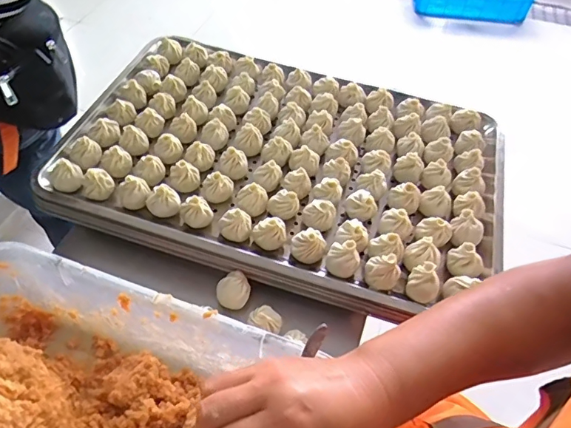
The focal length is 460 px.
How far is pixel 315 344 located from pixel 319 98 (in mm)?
442

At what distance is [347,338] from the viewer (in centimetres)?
55.1

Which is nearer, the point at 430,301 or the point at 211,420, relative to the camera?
the point at 211,420

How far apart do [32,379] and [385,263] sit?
36.3 cm

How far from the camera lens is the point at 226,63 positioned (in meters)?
0.742

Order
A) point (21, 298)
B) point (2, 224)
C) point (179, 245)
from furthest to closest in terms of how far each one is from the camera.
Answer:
point (2, 224) > point (179, 245) > point (21, 298)

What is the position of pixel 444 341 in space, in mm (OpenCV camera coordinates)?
(103, 83, 303)

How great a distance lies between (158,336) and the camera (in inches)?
17.51

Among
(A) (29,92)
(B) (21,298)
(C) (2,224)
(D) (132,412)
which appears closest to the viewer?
(D) (132,412)

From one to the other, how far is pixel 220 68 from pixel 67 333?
0.445 m

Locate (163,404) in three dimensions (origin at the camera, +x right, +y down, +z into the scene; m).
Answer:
(-0.116, 0.181, 0.426)

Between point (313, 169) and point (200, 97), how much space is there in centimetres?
21.6

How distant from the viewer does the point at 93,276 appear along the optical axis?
16.16 inches

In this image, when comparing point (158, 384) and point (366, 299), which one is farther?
point (366, 299)

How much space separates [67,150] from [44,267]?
0.239 meters

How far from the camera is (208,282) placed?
572mm

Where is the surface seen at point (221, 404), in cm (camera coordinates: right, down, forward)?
(-3.5, 10.4, 24.7)

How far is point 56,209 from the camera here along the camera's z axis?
56.6cm

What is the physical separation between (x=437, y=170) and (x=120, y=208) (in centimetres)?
41.7

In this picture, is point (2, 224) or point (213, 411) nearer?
point (213, 411)

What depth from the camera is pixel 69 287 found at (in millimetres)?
434

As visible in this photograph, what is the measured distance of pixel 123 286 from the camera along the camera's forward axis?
0.404m

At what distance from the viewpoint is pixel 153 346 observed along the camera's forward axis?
1.508 feet
